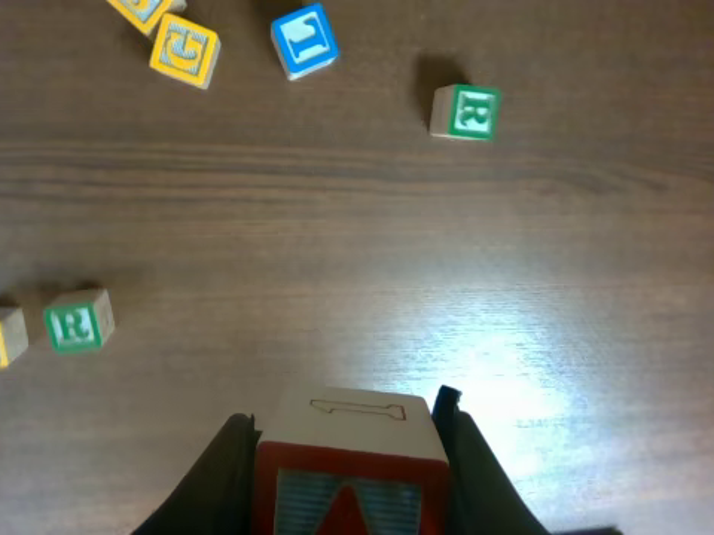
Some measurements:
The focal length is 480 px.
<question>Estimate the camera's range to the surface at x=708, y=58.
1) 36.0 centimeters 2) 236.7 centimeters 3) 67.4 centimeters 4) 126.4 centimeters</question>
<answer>1) 36.0 centimeters</answer>
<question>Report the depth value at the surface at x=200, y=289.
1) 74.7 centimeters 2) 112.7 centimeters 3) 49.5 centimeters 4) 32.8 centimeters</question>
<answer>4) 32.8 centimeters</answer>
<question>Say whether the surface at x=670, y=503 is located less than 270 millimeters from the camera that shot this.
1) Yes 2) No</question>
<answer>2) No</answer>
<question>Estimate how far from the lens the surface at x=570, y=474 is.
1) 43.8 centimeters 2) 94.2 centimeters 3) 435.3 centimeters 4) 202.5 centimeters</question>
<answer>1) 43.8 centimeters</answer>
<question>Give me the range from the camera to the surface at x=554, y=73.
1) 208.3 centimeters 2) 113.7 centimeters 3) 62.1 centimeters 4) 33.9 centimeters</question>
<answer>4) 33.9 centimeters</answer>
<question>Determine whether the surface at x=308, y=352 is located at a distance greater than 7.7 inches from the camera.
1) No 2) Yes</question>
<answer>2) Yes</answer>
